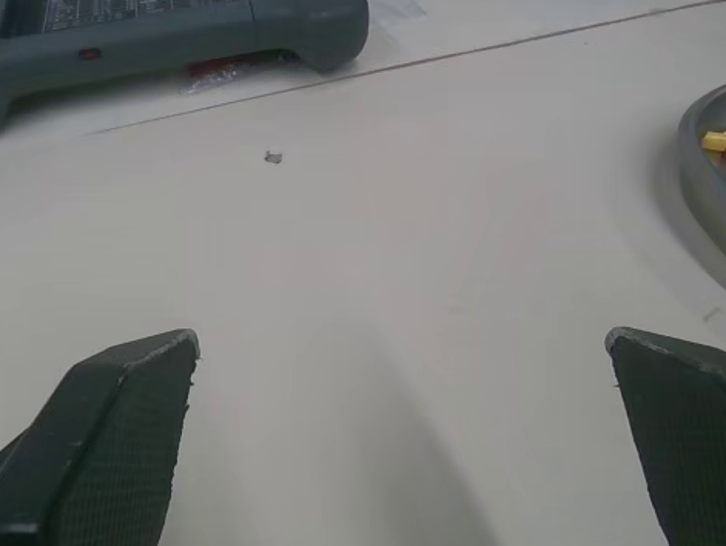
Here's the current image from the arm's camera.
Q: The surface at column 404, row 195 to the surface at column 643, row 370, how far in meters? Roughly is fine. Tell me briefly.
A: Straight line: 0.16 m.
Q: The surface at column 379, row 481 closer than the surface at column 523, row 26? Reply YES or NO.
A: YES
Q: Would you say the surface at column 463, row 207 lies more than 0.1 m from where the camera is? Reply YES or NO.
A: YES
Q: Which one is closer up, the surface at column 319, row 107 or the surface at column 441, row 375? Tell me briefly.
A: That's the surface at column 441, row 375.
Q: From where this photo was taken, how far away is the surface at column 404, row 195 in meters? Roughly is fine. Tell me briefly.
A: Looks like 0.24 m.
